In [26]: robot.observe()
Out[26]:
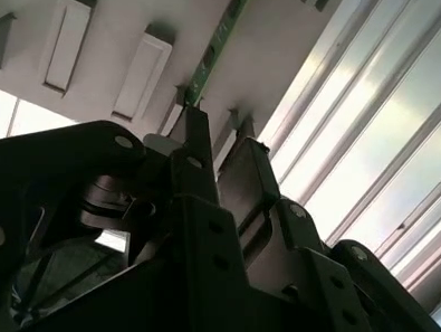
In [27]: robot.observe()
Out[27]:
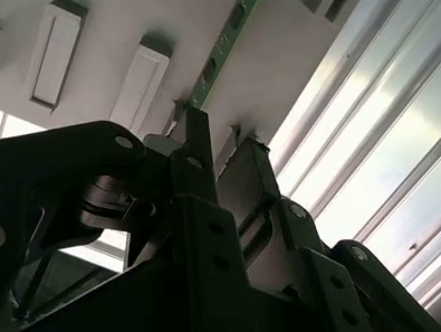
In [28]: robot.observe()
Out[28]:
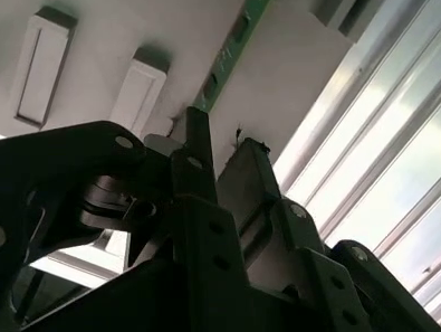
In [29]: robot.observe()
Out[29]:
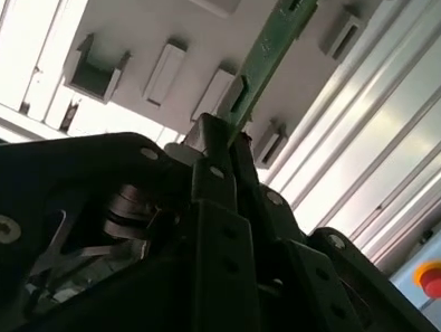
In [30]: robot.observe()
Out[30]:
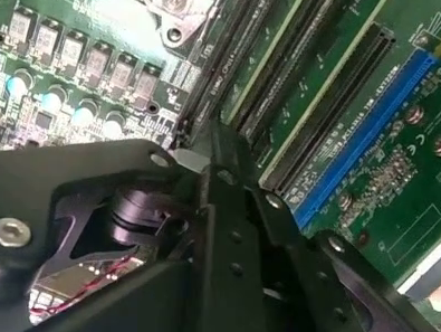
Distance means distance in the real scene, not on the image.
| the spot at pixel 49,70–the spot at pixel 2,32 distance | 2.3cm |
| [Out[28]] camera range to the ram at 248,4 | 19.5cm |
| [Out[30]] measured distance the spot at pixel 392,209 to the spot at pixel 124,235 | 9.0cm |
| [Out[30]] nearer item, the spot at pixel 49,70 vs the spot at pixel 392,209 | The spot at pixel 392,209 |
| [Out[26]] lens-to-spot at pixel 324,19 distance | 24.8cm |
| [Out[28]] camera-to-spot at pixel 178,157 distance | 12.0cm |
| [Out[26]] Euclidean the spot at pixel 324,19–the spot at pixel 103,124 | 17.7cm |
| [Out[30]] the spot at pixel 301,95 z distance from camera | 17.8cm |
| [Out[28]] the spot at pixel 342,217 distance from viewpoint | 27.3cm |
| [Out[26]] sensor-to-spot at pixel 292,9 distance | 24.4cm |
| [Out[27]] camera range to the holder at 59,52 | 22.1cm |
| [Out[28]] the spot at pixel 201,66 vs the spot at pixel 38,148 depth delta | 12.1cm |
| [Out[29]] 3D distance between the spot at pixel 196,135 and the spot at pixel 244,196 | 3.2cm |
